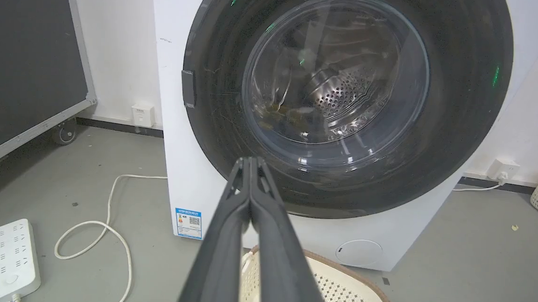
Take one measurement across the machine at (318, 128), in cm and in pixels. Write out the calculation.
True size ≈ 56.3 cm
Endpoints: (164, 128), (490, 128)
Size in pixels = 490 − 164 = 326 px
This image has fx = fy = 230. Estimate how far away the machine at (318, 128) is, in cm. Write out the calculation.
Distance = focal length × true size ÷ size in pixels = 230 × 56.3 ÷ 326 = 39.7 cm
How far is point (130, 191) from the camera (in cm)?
82.6
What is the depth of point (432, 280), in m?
0.640
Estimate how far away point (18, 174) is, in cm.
84.6
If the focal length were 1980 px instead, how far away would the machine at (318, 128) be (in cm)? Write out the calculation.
Distance = focal length × true size ÷ size in pixels = 1980 × 56.3 ÷ 326 = 341.9 cm
